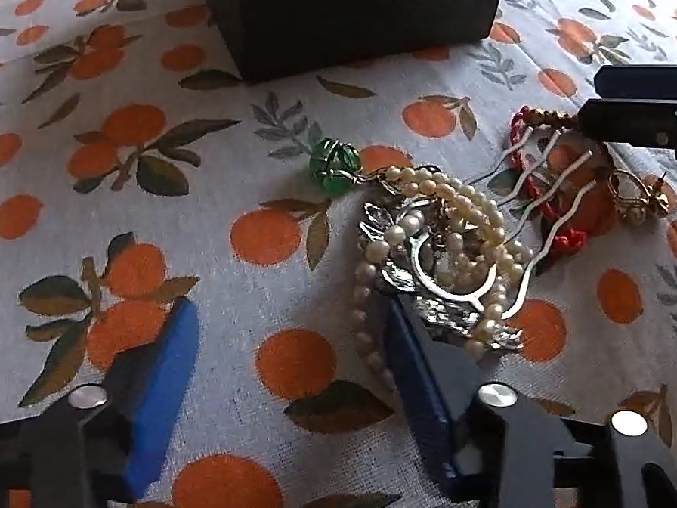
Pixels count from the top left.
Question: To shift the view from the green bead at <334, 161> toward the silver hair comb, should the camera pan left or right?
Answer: Right.

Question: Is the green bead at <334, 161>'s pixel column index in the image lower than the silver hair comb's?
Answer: Yes.

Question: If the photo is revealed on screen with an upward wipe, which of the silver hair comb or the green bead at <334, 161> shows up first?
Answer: The silver hair comb.

